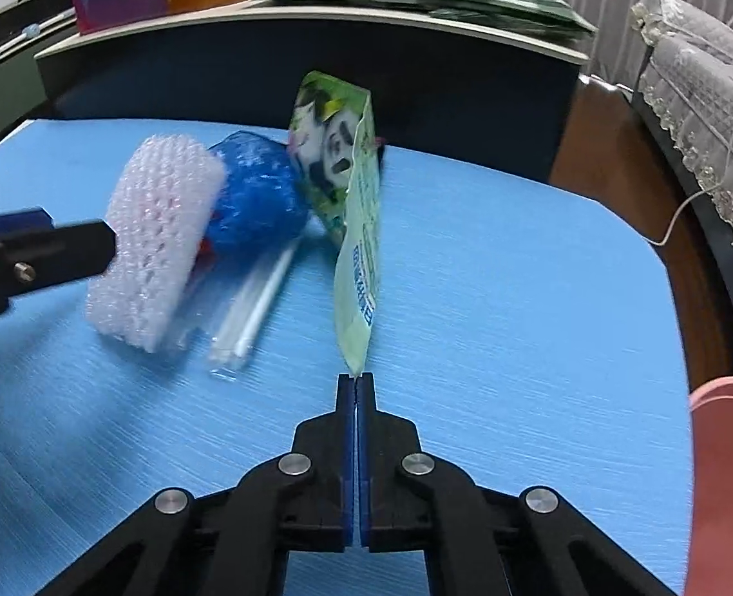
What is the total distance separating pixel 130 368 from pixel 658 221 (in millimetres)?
1047

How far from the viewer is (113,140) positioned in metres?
0.299

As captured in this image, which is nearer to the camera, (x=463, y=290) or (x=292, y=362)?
(x=292, y=362)

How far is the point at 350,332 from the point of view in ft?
0.445

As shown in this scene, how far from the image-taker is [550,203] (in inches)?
9.47

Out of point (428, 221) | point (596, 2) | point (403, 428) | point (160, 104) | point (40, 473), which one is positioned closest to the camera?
point (403, 428)

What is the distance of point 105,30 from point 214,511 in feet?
1.541

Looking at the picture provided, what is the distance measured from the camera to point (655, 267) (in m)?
0.211

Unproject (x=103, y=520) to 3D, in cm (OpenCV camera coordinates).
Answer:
(-10.2, 8.8, 11.1)

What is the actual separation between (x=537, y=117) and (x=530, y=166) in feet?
0.126

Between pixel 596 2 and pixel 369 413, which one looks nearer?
pixel 369 413

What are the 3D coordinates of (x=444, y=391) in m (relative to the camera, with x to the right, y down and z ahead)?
(0.032, 0.038, 0.157)

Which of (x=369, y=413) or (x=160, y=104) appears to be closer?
(x=369, y=413)

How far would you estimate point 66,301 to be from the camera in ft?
0.587

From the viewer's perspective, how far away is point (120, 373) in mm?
154

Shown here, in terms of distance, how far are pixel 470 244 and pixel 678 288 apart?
71.2cm

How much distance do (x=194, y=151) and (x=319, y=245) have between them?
85mm

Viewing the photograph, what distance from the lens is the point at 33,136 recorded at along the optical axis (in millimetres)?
327

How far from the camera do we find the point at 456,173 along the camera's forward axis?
0.255m

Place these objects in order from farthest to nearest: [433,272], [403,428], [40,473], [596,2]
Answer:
[596,2] → [433,272] → [40,473] → [403,428]

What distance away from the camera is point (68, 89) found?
32.3cm

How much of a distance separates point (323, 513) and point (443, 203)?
200 millimetres

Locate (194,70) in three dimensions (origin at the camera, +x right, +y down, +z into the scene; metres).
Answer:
(-0.145, -0.193, 0.272)
